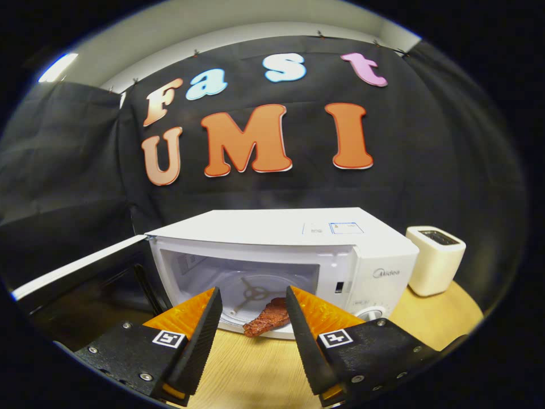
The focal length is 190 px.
the camera and point 113,242 more than 300 millimetres apart? Reply YES or NO.
YES.
From the camera, how far is point 117,134? In millimetres, please.
Roughly 683 millimetres.
depth of point 332,234
In millimetres, please.
Roughly 240 millimetres.
Figure out whether point 286,75 or point 319,303 is nearer the camera.
Point 319,303.
Estimate how far point 256,206 lies from point 174,274 in the physical scene. In millimetres, please.
Roughly 493 millimetres.
